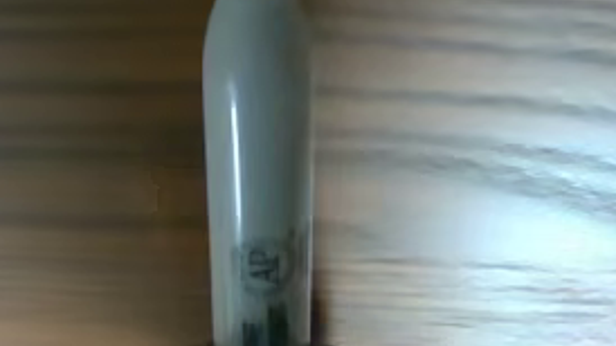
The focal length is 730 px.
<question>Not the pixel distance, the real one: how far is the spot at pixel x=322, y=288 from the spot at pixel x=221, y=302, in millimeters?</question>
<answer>19 mm</answer>
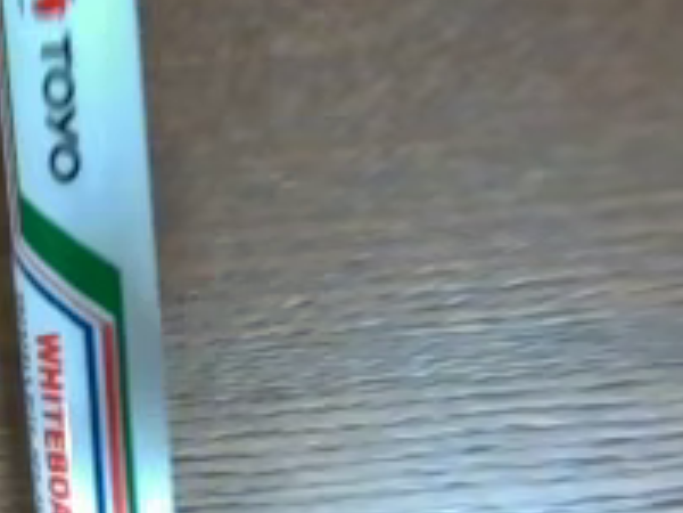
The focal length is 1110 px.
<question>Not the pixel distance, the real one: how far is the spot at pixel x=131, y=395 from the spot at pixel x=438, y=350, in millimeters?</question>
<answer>40 mm</answer>
